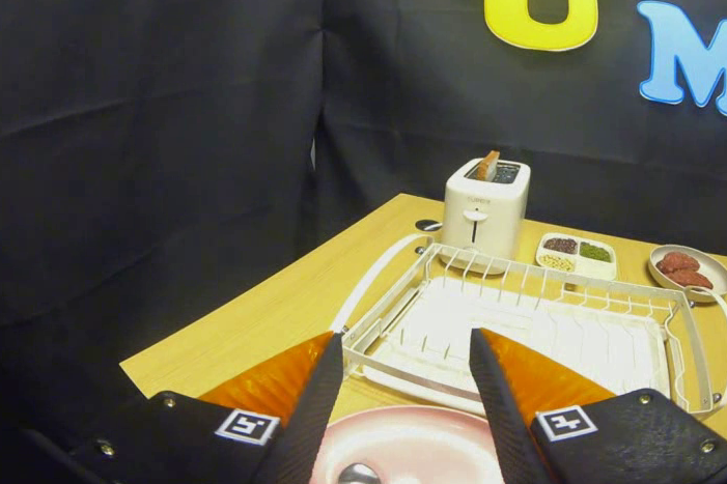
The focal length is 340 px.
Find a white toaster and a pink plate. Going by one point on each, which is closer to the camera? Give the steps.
White toaster: at (485, 202), depth ≈ 49.9 cm
Pink plate: at (421, 444), depth ≈ 22.8 cm
Depths: 22.8 < 49.9
Closer: pink plate
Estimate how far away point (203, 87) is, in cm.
63.4
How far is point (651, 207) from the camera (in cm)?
69.8
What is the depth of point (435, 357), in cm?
36.1
